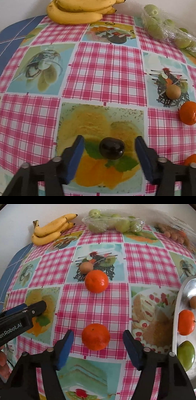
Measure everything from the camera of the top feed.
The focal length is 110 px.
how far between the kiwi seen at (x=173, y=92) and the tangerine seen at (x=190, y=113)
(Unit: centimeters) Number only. 4.1
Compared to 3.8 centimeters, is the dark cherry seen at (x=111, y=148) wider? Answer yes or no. No.
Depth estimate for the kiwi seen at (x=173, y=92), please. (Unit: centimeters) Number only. 15.3
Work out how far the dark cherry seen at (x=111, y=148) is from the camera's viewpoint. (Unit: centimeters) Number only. 11.0
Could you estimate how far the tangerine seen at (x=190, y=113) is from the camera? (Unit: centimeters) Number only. 13.1
